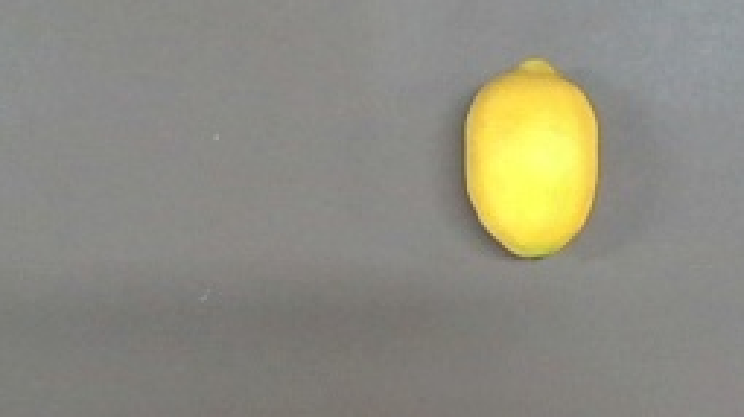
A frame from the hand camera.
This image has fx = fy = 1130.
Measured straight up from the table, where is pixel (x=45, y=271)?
approx. 0 millimetres
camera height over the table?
approx. 569 millimetres
